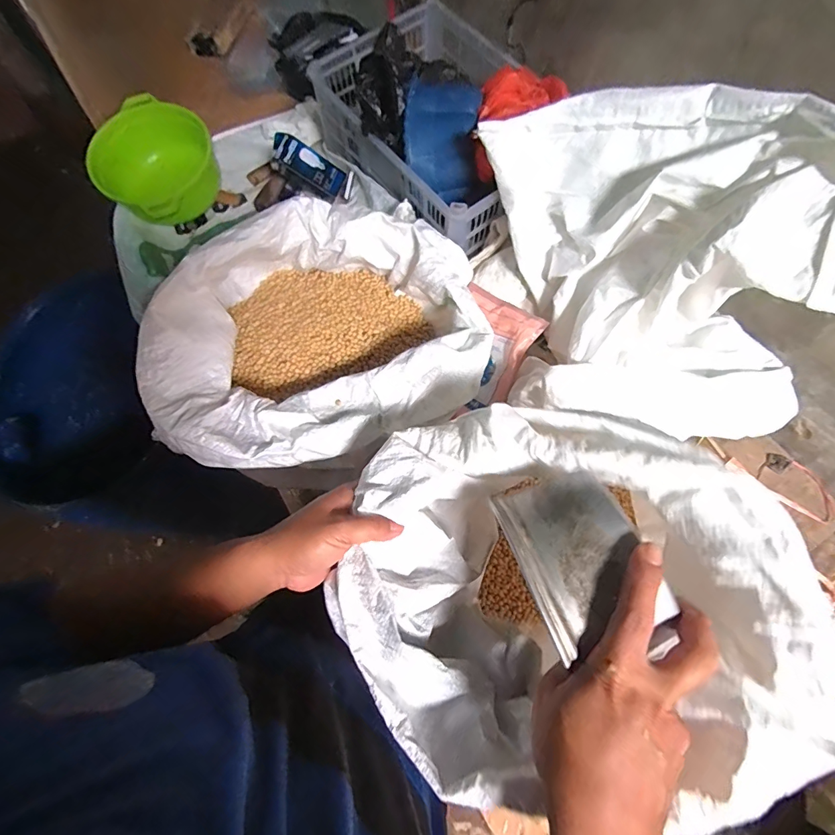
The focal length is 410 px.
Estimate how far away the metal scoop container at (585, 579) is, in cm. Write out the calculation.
Edge pixels: (572, 474), (654, 653)
Real span ≈ 14.3 cm
Apparent span = √((654 − 572)² + (653 − 474)²) = 197 px
Distance from the camera = focal length × real span ÷ apparent span = 410 × 14.3 ÷ 197 = 29.8 cm
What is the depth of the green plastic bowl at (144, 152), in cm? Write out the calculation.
Edge pixels: (85, 165), (218, 165)
Real span ≈ 24.7 cm
Apparent span = 218 − 85 = 133 px
Distance from the camera = focal length × real span ÷ apparent span = 410 × 24.7 ÷ 133 = 76.1 cm
